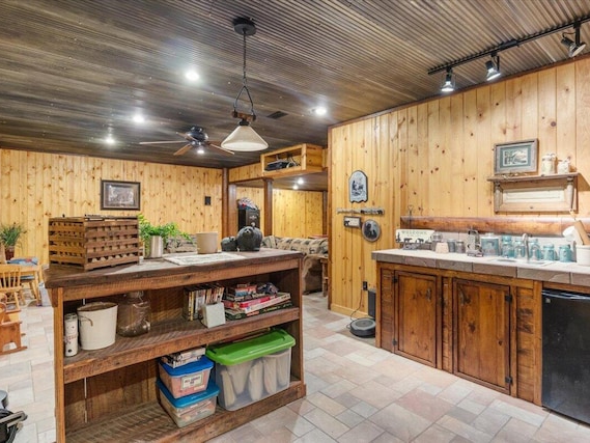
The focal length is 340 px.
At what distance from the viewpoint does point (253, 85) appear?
3267mm

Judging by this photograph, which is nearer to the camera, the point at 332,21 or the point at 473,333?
the point at 332,21

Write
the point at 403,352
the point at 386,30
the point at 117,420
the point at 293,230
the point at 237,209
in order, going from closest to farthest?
the point at 117,420, the point at 386,30, the point at 403,352, the point at 237,209, the point at 293,230

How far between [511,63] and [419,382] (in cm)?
271

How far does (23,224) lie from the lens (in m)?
6.06

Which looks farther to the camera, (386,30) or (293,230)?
(293,230)

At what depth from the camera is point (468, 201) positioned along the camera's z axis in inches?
131

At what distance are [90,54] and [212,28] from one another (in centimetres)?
107

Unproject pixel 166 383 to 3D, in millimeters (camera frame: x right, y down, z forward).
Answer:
(-763, 959, 2013)

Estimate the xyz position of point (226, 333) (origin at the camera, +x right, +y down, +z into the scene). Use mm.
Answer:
(-407, 665, 2020)

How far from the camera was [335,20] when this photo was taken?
2.21m

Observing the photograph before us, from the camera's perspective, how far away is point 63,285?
1.50 meters

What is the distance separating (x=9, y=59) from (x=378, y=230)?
149 inches

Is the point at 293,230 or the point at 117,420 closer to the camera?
the point at 117,420

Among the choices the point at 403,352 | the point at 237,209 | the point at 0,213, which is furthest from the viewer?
the point at 237,209

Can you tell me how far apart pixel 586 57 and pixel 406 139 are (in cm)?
158

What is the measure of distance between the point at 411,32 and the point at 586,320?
2166 mm

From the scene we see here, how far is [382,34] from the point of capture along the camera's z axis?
2.41 meters

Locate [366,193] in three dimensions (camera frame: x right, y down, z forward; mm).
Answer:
(877, -343, 4191)

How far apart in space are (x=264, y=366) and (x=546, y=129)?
295 centimetres

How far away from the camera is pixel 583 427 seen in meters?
2.08

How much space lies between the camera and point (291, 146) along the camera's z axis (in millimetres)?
5758

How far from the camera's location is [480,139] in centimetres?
326
